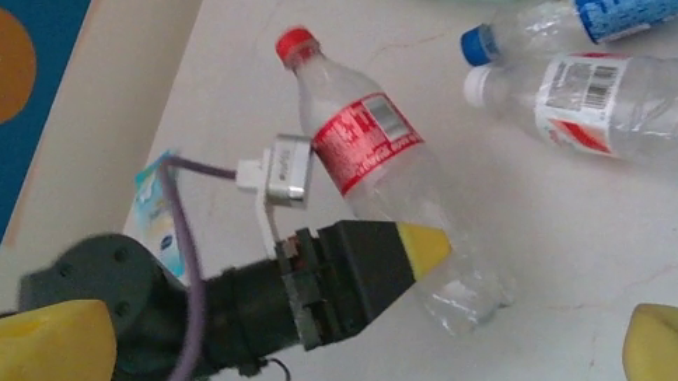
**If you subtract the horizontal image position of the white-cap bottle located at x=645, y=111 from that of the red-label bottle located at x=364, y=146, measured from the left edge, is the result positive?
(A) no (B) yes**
A

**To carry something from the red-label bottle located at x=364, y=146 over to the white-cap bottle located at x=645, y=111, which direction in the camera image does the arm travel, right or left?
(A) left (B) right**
B

